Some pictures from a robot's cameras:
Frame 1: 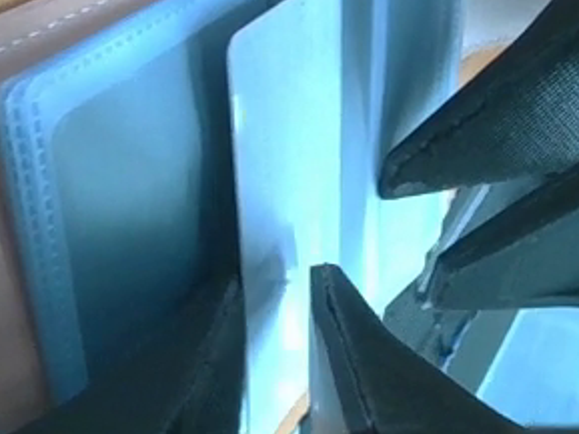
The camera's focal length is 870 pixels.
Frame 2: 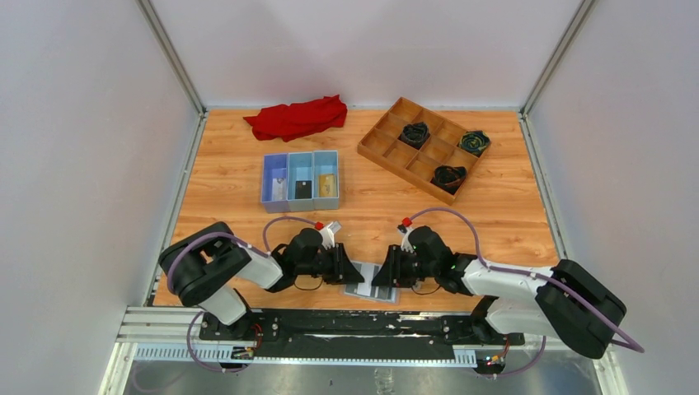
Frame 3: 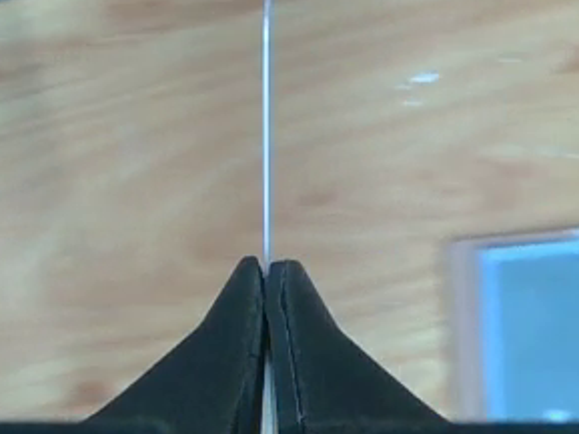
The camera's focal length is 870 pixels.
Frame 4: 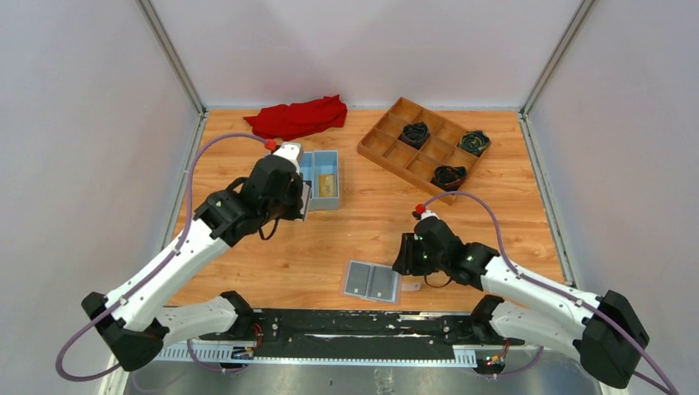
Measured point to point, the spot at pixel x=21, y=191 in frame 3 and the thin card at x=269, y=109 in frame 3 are eleven centimetres apart.
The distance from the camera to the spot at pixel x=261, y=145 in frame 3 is thirty-seven centimetres.
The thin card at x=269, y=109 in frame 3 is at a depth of thirty-seven centimetres.
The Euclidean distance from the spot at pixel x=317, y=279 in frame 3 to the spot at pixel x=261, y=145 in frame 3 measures six centimetres.
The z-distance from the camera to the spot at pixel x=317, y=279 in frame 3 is thirty-eight centimetres.
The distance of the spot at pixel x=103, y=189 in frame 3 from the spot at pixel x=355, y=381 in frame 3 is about twenty-nine centimetres.
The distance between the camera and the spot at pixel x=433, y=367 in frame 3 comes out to thirty-nine centimetres.
